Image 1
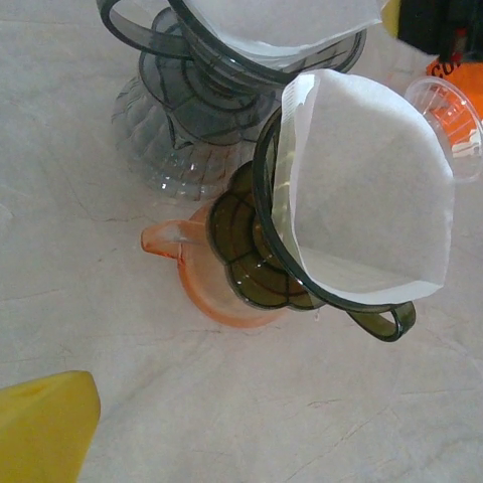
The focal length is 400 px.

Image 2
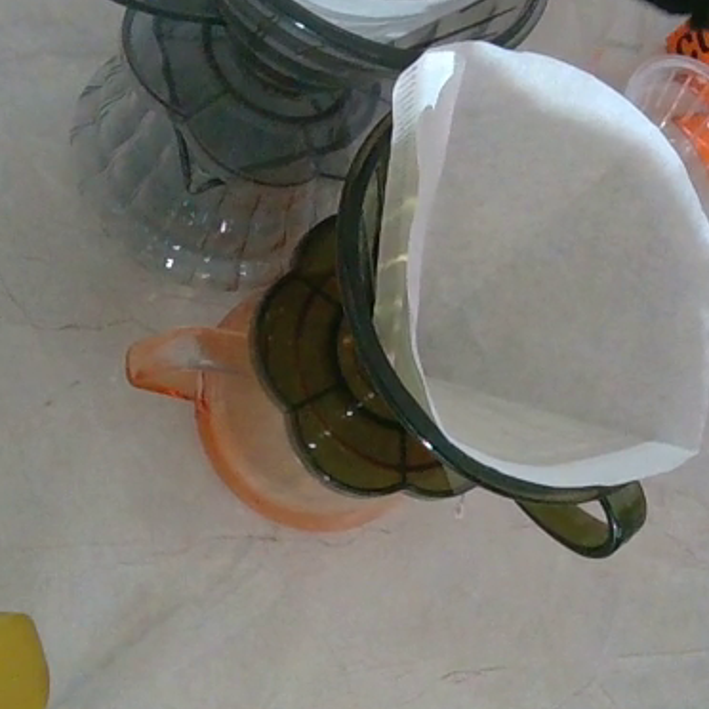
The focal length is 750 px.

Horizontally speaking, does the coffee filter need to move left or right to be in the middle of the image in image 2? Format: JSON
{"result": "left"}

